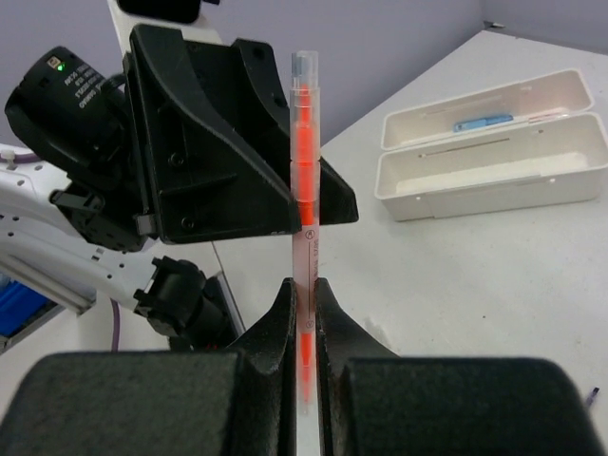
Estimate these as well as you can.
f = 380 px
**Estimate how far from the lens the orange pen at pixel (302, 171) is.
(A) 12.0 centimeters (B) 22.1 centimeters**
(A)

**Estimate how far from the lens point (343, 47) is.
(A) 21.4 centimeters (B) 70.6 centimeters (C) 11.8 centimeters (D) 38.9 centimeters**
(B)

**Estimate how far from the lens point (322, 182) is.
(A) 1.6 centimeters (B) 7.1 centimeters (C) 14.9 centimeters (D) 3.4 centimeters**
(C)

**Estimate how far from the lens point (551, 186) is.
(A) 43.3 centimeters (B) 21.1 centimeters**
(A)

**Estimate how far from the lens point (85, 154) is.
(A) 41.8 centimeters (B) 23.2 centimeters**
(B)

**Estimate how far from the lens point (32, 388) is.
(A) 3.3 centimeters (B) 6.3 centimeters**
(A)

